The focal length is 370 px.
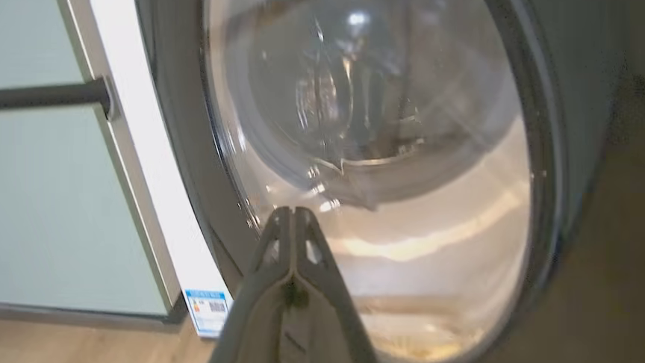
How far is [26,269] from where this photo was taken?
23.16 inches

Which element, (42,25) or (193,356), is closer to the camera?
(42,25)

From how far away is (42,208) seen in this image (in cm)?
51.0

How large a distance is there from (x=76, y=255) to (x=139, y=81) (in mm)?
342

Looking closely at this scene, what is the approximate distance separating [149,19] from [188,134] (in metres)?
0.119

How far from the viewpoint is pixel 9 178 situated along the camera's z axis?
483 millimetres

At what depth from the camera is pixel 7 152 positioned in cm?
45.9

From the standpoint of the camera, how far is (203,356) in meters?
0.656

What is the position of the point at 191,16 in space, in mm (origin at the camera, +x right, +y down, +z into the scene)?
(-129, -163, 345)

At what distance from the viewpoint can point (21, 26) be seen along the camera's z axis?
36.7cm

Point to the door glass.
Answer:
[371,130]

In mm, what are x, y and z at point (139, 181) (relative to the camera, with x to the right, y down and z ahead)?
(-250, 1, 482)

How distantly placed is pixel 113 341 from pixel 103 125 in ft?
1.584

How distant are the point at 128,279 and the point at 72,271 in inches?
3.88

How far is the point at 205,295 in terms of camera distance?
0.588 metres

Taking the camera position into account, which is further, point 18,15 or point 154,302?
point 154,302

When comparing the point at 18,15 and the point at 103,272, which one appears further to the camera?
the point at 103,272

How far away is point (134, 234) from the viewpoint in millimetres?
525
